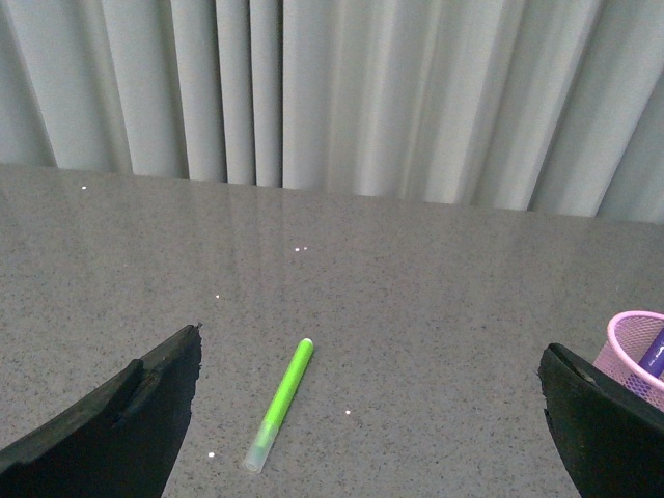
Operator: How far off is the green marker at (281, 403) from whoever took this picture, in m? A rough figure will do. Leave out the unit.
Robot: 0.35
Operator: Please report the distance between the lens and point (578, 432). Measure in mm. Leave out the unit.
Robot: 86
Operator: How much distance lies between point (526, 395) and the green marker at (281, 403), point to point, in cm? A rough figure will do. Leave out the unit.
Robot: 22
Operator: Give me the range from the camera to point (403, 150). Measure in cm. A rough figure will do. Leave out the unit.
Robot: 69
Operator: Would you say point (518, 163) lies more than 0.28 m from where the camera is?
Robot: Yep
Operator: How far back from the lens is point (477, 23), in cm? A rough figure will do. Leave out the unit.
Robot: 56
